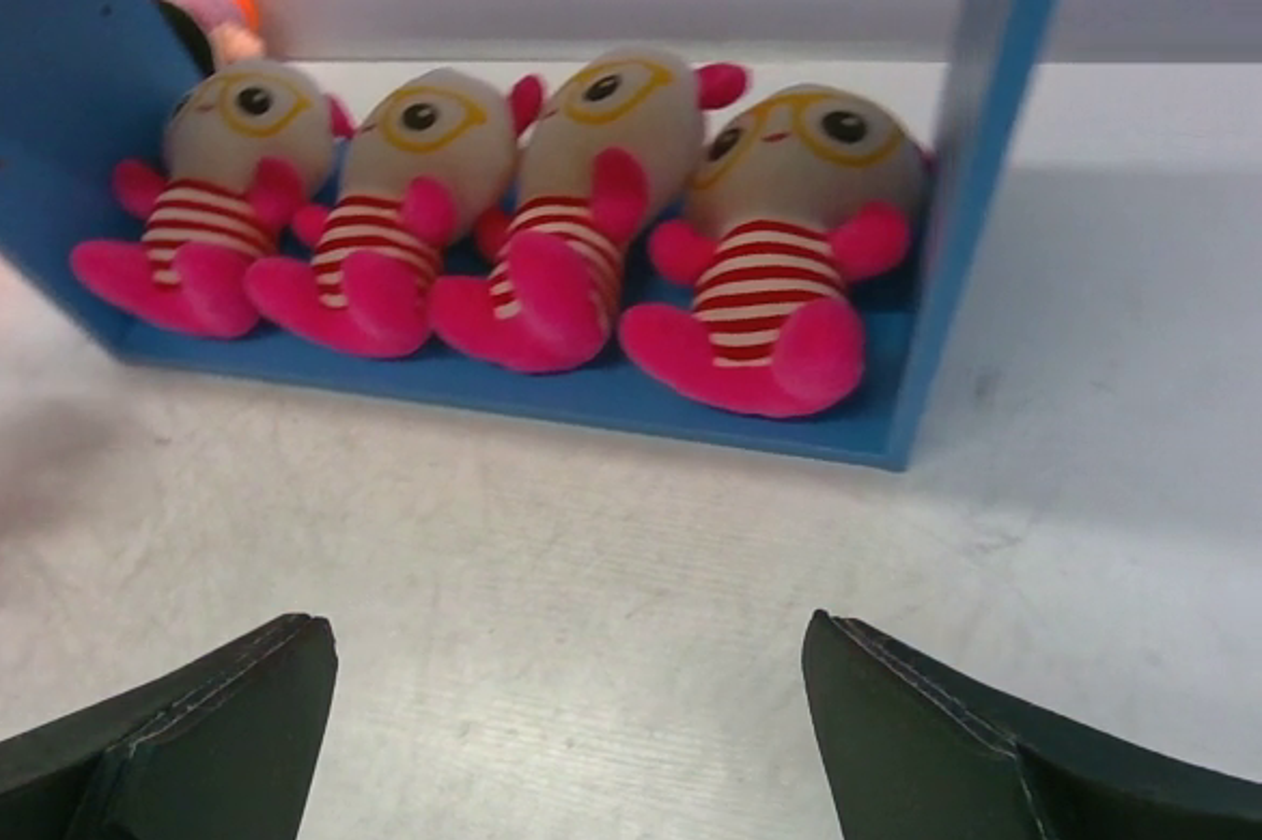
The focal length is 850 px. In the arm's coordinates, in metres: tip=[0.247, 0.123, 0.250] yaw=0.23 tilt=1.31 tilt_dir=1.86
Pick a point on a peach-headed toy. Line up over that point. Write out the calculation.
Peach-headed toy: at (431, 156)
Where the gripper would land: (684, 792)
Error right in the image ≈ -0.112 m
Error up in the image ≈ 0.322 m
Image right, in the arm's axes = (cos(yaw), sin(yaw)) = (cos(0.23), sin(0.23)) = (0.974, 0.228)
Image up, in the arm's axes = (-sin(yaw), cos(yaw)) = (-0.228, 0.974)
Move = error right × image right + error up × image up = -0.112 × (0.974, 0.228) + 0.322 × (-0.228, 0.974) = (-0.183, 0.288) m
Target = tip + move = (0.247, 0.123) + (-0.183, 0.288) = (0.064, 0.411) m
Length of the move = √((-0.183)² + 0.288²) = 0.341 m
Lined up before moving (within 0.02 m)? 0.341 ≥ 0.02, so no
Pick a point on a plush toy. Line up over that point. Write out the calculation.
Plush toy: at (810, 188)
Where the gripper would land: (684, 792)
Error right in the image ≈ 0.081 m
Error up in the image ≈ 0.261 m
Image right, in the arm's axes = (cos(yaw), sin(yaw)) = (cos(0.23), sin(0.23)) = (0.974, 0.228)
Image up, in the arm's axes = (-sin(yaw), cos(yaw)) = (-0.228, 0.974)
Move = error right × image right + error up × image up = 0.081 × (0.974, 0.228) + 0.261 × (-0.228, 0.974) = (0.019, 0.273) m
Target = tip + move = (0.247, 0.123) + (0.019, 0.273) = (0.266, 0.396) m
Length of the move = √(0.019² + 0.273²) = 0.274 m
Lined up before moving (within 0.02 m)? 0.274 ≥ 0.02, so no
